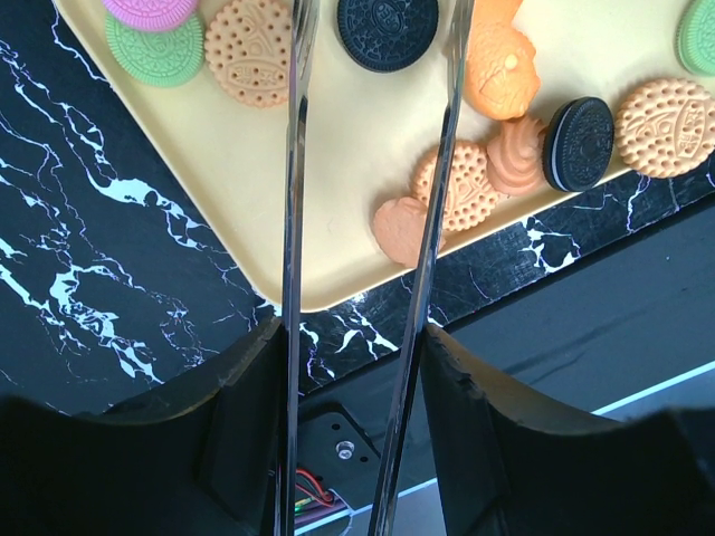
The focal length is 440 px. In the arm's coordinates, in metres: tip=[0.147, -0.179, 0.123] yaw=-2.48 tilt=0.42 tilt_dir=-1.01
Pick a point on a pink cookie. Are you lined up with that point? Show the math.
Pink cookie: pixel (148, 19)
Going straight down, the gripper lands at: (346, 220)
Offset right in the picture ~ -0.086 m
Offset up in the picture ~ 0.099 m
Picture right, in the arm's axes = (cos(yaw), sin(yaw)) = (cos(-2.48), sin(-2.48)) = (-0.789, -0.614)
Picture up, in the arm's axes = (-sin(yaw), cos(yaw)) = (0.614, -0.789)
Move = offset right * picture right + offset up * picture up = -0.086 * (-0.789, -0.614) + 0.099 * (0.614, -0.789) = (0.129, -0.025) m
New position = tip + move = (0.147, -0.179) + (0.129, -0.025) = (0.276, -0.204) m
Length of the move = sqrt(0.129**2 + (-0.025)**2) = 0.131 m
Lined up (within 0.02 m)? 0.131 >= 0.02, so no
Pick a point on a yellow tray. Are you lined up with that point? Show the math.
Yellow tray: pixel (373, 123)
Going straight down, the gripper lands at: (346, 220)
Offset right in the picture ~ 0.014 m
Offset up in the picture ~ 0.054 m
Picture right, in the arm's axes = (cos(yaw), sin(yaw)) = (cos(-2.48), sin(-2.48)) = (-0.789, -0.614)
Picture up, in the arm's axes = (-sin(yaw), cos(yaw)) = (0.614, -0.789)
Move = offset right * picture right + offset up * picture up = 0.014 * (-0.789, -0.614) + 0.054 * (0.614, -0.789) = (0.022, -0.051) m
New position = tip + move = (0.147, -0.179) + (0.022, -0.051) = (0.169, -0.230) m
Length of the move = sqrt(0.022**2 + (-0.051)**2) = 0.056 m
Lined up (within 0.02 m)? 0.056 >= 0.02, so no
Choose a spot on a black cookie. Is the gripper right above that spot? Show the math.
Black cookie: pixel (385, 34)
Going straight down, the gripper lands at: (346, 220)
Offset right in the picture ~ 0.017 m
Offset up in the picture ~ 0.096 m
Picture right, in the arm's axes = (cos(yaw), sin(yaw)) = (cos(-2.48), sin(-2.48)) = (-0.789, -0.614)
Picture up, in the arm's axes = (-sin(yaw), cos(yaw)) = (0.614, -0.789)
Move = offset right * picture right + offset up * picture up = 0.017 * (-0.789, -0.614) + 0.096 * (0.614, -0.789) = (0.046, -0.086) m
New position = tip + move = (0.147, -0.179) + (0.046, -0.086) = (0.193, -0.265) m
Length of the move = sqrt(0.046**2 + (-0.086)**2) = 0.098 m
Lined up (within 0.02 m)? 0.098 >= 0.02, so no
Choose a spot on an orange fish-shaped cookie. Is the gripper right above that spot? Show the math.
Orange fish-shaped cookie: pixel (503, 83)
Going straight down, the gripper lands at: (346, 220)
Offset right in the picture ~ 0.074 m
Offset up in the picture ~ 0.075 m
Picture right, in the arm's axes = (cos(yaw), sin(yaw)) = (cos(-2.48), sin(-2.48)) = (-0.789, -0.614)
Picture up, in the arm's axes = (-sin(yaw), cos(yaw)) = (0.614, -0.789)
Move = offset right * picture right + offset up * picture up = 0.074 * (-0.789, -0.614) + 0.075 * (0.614, -0.789) = (-0.012, -0.105) m
New position = tip + move = (0.147, -0.179) + (-0.012, -0.105) = (0.135, -0.284) m
Length of the move = sqrt((-0.012)**2 + (-0.105)**2) = 0.106 m
Lined up (within 0.02 m)? 0.106 >= 0.02, so no
